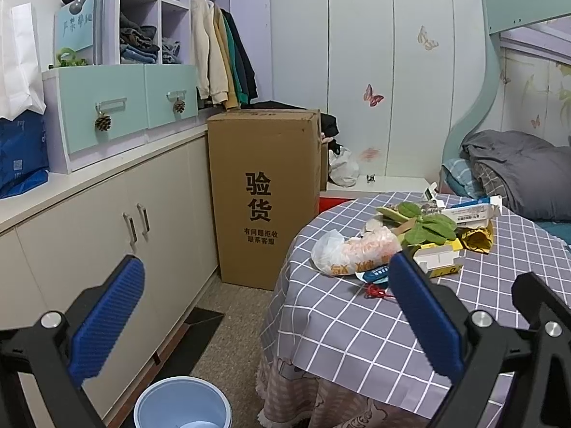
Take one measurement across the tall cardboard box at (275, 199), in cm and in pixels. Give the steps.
Physical size ≈ 46.5 cm
Endpoints: (213, 202), (318, 197)
Size in pixels = √((318 − 213)² + (202 − 197)²) = 105 px
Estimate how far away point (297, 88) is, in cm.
177.3
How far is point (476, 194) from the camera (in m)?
1.248
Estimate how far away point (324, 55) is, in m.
1.672
